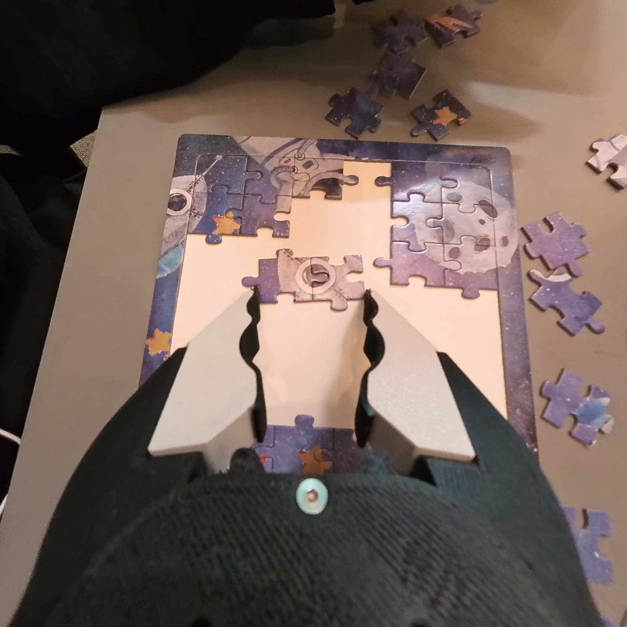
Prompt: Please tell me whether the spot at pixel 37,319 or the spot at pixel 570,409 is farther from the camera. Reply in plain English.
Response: It would be the spot at pixel 37,319.

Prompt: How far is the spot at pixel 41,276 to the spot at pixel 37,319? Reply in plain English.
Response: I'd say 0.032 m.

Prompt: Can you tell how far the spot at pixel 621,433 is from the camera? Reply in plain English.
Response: Estimated at 0.141 m.

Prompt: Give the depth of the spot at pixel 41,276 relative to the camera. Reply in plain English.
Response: That's 0.176 m.

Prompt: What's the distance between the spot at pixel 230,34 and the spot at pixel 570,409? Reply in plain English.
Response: Somewhere around 0.306 m.

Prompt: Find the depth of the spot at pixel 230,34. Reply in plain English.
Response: The depth is 0.174 m.

